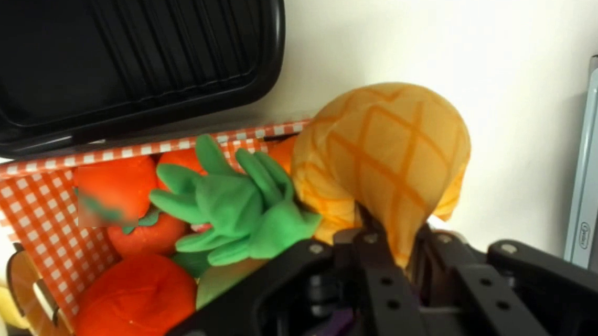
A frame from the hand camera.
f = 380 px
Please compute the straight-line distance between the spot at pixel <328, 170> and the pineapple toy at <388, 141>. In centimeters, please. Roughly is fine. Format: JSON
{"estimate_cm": 3}
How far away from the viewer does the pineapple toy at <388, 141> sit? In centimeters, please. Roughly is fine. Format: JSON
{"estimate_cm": 14}
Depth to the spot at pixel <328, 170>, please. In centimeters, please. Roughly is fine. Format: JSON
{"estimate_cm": 15}
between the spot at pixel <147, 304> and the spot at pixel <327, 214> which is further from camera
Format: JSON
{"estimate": "spot at pixel <147, 304>"}
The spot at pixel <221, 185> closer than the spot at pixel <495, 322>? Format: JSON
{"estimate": false}
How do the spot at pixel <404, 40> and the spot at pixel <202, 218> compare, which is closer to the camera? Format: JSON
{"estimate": "spot at pixel <202, 218>"}
